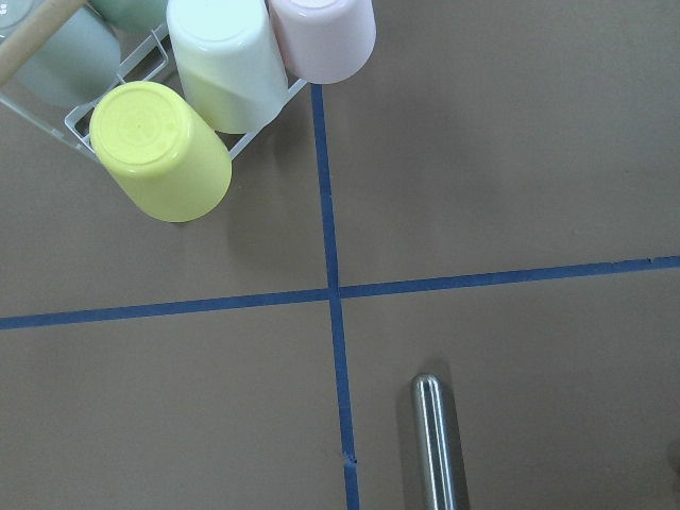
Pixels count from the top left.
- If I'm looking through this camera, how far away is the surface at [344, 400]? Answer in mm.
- Approx. 404 millimetres
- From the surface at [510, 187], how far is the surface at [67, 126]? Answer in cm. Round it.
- Approx. 39 centimetres
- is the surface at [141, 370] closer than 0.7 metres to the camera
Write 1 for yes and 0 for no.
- 1
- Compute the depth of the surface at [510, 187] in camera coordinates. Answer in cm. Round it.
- Approx. 42 centimetres
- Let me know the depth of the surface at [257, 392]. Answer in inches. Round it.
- Approx. 16 inches
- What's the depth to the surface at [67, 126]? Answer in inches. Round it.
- Approx. 17 inches
